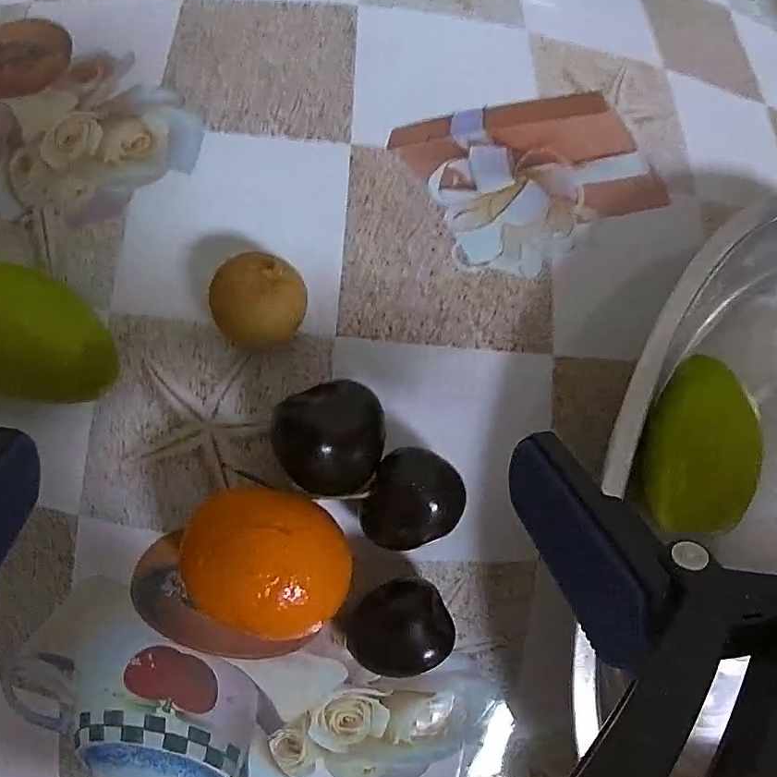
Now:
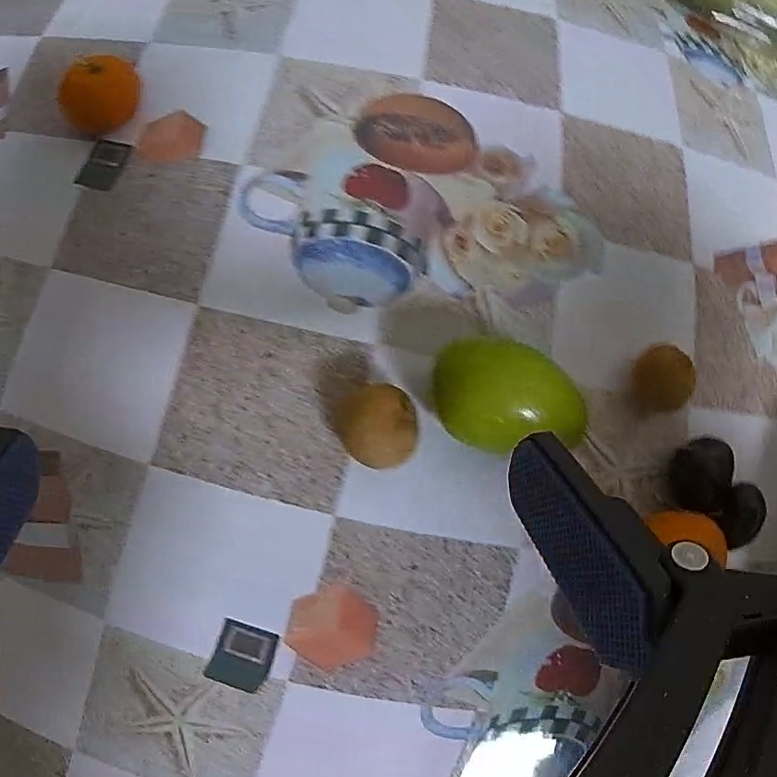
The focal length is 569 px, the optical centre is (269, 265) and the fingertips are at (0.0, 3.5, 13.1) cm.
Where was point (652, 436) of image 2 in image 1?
[265, 379]
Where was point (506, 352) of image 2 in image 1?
out of view
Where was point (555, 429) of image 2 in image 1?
[53, 369]
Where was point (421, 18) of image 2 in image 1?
out of view
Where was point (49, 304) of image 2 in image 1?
out of view
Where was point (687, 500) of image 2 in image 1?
[298, 471]
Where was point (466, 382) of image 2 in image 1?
out of view
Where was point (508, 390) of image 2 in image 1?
out of view
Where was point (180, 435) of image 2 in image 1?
out of view
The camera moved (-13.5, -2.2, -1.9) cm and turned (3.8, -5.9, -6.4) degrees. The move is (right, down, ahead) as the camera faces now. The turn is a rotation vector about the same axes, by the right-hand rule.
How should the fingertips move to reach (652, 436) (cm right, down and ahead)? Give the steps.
In image 1: (265, 379)
Lens distortion: too large to triangulate
Depth ≈ 17.3 cm
Right of the camera ≈ 14.6 cm
Down from the camera ≈ 6.5 cm
From the fingertips = (right, down, depth) - fingertips = (14.6, 6.5, 17.3) - (0.0, 3.5, 13.1) = (14.6, 3.0, 4.2) cm
Between the fingers? no
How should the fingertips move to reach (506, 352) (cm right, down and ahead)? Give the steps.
In image 1: out of view, so can't triangulate
Depth ≈ 16.4 cm
Right of the camera ≈ 7.4 cm
Down from the camera ≈ 2.7 cm
From the fingertips = (right, down, depth) - fingertips = (7.4, 2.7, 16.4) - (0.0, 3.5, 13.1) = (7.4, -0.8, 3.3) cm
Between the fingers? no
